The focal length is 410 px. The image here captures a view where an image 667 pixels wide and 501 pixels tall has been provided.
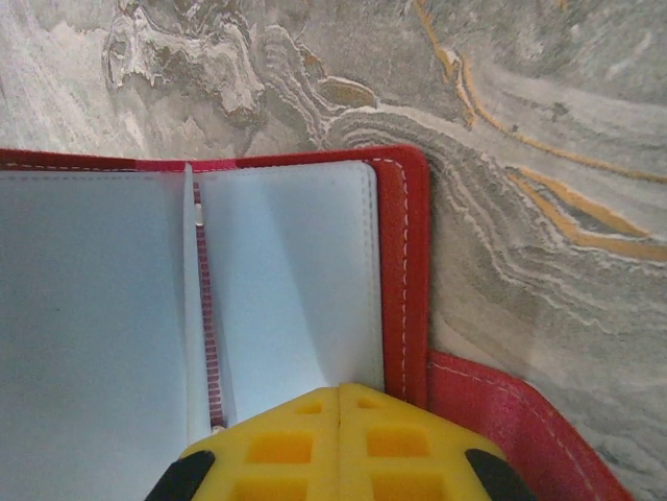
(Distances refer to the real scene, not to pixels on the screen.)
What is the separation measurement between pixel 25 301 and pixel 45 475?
0.04 m

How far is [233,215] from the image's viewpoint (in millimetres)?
91

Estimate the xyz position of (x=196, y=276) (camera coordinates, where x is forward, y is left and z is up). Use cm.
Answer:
(9.6, 3.3, -0.6)

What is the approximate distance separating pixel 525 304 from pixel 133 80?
0.15m

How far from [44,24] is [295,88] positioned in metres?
0.19

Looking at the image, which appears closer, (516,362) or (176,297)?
(516,362)

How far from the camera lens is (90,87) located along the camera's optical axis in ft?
0.59

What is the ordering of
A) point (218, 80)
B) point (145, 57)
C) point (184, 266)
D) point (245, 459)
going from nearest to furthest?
point (245, 459) < point (184, 266) < point (218, 80) < point (145, 57)

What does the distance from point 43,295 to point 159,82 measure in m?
0.09

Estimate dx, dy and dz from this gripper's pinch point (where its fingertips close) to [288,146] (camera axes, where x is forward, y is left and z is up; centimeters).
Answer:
(0.9, 1.3, 6.2)

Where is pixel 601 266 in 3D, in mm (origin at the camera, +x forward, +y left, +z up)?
(62, -41, -2)

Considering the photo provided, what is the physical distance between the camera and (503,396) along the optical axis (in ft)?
0.24

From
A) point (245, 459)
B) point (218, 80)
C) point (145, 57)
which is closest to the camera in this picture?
point (245, 459)

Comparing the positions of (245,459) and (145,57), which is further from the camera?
(145,57)

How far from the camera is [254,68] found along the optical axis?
10.6 centimetres

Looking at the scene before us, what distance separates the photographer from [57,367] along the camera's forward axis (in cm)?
8.2

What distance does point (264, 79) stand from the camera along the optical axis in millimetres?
104

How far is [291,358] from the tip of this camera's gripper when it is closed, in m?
0.01

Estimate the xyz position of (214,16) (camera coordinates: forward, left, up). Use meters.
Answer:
(0.114, 0.034, 0.066)

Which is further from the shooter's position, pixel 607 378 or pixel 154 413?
pixel 154 413

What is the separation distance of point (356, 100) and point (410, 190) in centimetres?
2.4

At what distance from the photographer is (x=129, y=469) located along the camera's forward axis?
0.10 metres

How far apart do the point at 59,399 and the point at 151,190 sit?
4.7cm

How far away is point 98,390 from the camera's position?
0.09m

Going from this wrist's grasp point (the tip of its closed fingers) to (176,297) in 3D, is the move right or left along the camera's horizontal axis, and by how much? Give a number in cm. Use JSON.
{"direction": "left", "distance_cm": 3.8}

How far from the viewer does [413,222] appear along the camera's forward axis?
0.08m

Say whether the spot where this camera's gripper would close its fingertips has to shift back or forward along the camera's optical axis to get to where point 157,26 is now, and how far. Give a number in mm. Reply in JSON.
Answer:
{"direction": "forward", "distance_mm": 41}
